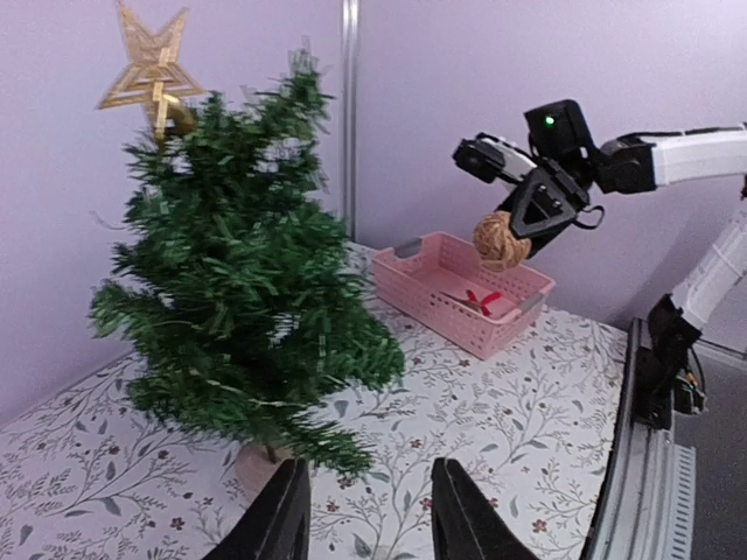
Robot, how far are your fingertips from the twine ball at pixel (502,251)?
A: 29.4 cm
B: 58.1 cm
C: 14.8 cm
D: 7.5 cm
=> A
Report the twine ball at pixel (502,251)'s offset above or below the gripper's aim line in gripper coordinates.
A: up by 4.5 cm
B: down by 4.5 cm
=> B
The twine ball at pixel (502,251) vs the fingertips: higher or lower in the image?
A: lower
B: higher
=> B
